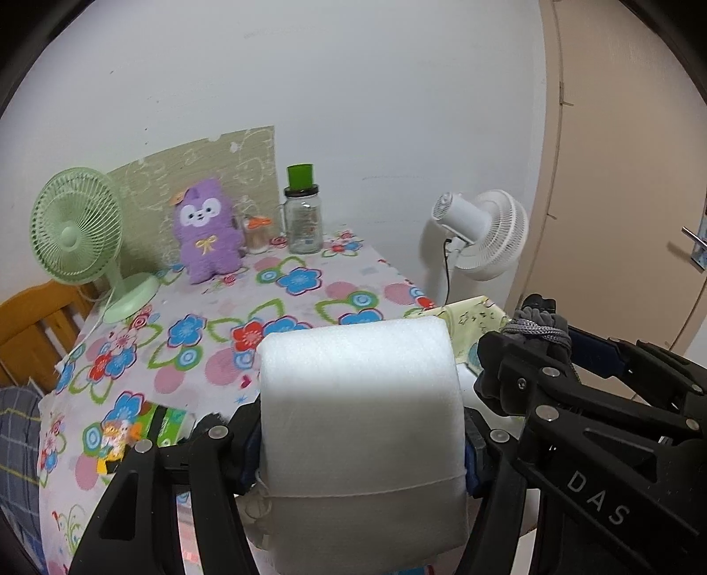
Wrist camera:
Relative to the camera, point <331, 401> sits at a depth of 7.5 cm.
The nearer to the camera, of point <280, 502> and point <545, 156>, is point <280, 502>.
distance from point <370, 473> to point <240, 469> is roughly 3.7 cm
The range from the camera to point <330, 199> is 67.6 cm.
